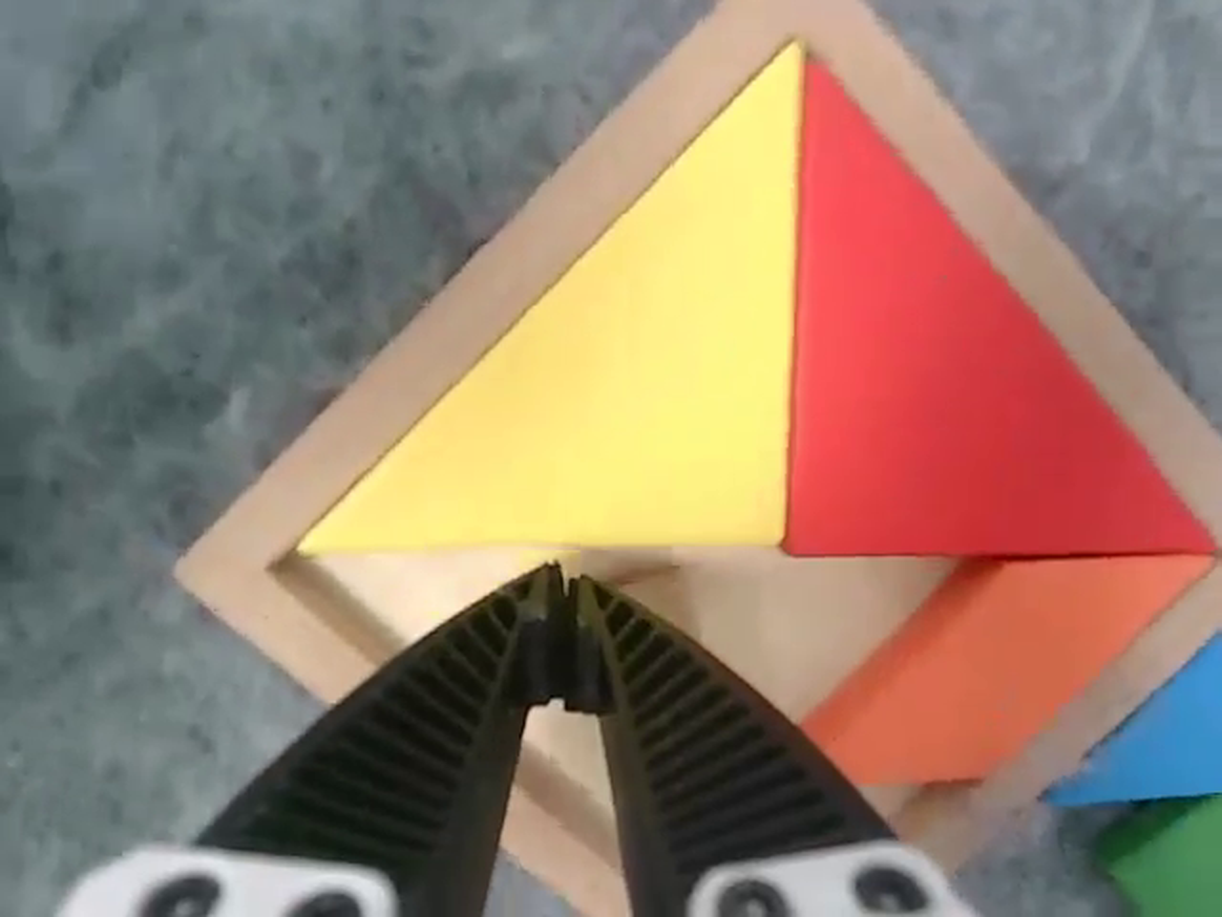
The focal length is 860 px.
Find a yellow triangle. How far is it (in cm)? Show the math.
Position in the image: (625, 415)
Edge pixels: (546, 294), (781, 525)
Size in pixels = sqrt((781 - 546)^2 + (525 - 294)^2) = 330 px
True size ≈ 4.6 cm
Depth = focal length * true size / size in pixels = 860 * 4.6 / 330 = 12.0 cm
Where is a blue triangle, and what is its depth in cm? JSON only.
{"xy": [1165, 753], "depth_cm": 13.9}
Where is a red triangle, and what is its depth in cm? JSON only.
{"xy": [948, 430], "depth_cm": 12.2}
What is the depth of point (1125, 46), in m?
0.126
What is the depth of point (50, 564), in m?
0.123
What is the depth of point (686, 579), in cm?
13.1
